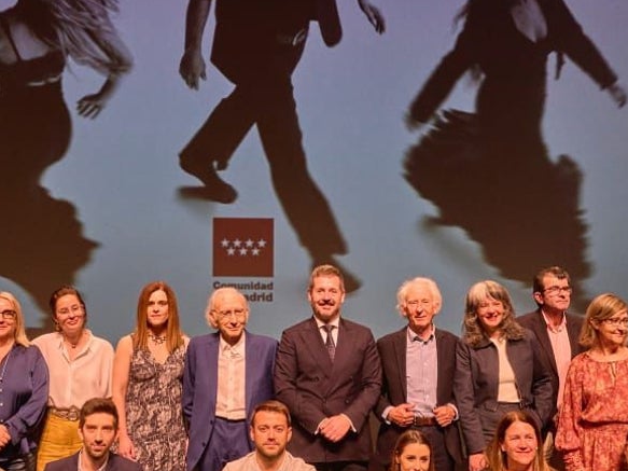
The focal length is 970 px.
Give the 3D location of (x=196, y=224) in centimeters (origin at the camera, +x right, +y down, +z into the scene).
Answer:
(-78, -7, 646)

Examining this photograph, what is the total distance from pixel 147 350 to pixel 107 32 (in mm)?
3200

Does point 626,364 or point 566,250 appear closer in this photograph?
point 626,364

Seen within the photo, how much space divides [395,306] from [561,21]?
7.38 feet

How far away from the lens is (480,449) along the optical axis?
386 cm

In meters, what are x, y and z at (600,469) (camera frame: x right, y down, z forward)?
(1.08, 0.88, 3.64)

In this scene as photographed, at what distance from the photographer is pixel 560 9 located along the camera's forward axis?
6.70 meters

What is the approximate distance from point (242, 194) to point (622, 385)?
338cm

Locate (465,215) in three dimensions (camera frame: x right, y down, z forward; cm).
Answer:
(102, -14, 657)

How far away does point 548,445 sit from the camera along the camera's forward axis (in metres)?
4.03

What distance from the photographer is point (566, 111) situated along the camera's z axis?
21.8 feet

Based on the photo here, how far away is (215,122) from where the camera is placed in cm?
652

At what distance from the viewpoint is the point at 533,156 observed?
663cm

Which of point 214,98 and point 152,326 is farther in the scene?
point 214,98

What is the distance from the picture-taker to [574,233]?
259 inches

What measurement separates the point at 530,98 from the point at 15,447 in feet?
14.1

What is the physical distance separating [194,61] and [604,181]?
289 cm

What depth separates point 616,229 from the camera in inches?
259

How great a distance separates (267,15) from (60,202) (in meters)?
1.87

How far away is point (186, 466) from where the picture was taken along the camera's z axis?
400 cm
